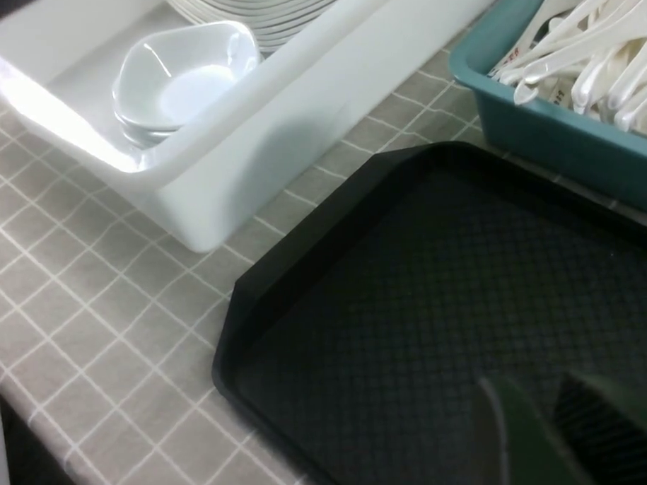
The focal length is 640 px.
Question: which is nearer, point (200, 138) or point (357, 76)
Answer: point (200, 138)

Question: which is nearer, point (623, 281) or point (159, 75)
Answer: point (623, 281)

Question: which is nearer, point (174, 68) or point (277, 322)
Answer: point (277, 322)

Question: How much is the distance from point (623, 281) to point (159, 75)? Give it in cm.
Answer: 42.4

